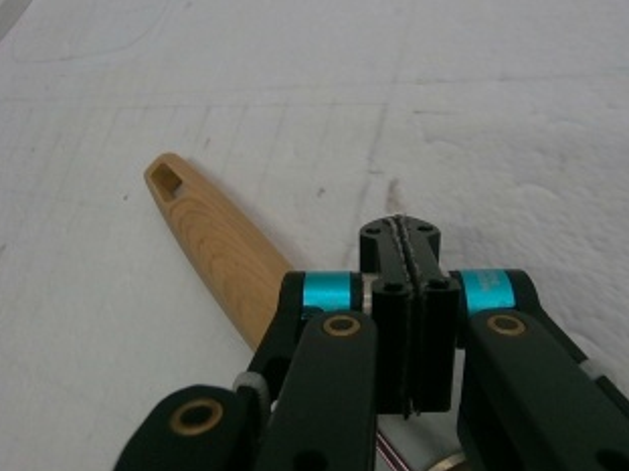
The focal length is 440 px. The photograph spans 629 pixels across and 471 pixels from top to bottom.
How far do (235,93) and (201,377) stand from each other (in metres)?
0.106

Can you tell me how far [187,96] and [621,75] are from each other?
0.158 metres

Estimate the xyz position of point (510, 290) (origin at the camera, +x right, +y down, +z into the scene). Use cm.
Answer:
(3.5, 1.0, 7.5)

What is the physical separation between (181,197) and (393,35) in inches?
3.63

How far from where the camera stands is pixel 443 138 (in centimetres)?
12.5

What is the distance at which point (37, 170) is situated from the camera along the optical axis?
23.1cm

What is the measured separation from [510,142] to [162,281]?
125 millimetres

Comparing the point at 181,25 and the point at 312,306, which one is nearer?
the point at 312,306

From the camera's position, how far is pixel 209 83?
0.611 feet

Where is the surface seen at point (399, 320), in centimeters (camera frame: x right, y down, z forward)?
(1.4, 1.4, 7.3)

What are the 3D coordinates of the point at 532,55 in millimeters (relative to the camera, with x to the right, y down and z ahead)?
(62, -51, 120)

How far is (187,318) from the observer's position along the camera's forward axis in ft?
0.500

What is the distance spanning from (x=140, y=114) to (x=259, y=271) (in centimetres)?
12.6

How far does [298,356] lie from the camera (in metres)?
0.062

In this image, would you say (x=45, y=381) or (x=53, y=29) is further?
(x=53, y=29)

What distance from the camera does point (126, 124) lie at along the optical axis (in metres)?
0.206

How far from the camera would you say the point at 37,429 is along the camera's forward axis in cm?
17.2

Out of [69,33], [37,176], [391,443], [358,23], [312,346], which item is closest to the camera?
[312,346]

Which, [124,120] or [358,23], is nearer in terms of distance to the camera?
[358,23]

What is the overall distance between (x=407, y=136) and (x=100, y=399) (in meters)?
0.139

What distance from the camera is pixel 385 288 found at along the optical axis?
0.076m

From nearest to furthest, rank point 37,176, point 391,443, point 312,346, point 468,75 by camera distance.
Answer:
point 312,346, point 391,443, point 468,75, point 37,176

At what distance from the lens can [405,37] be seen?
143mm
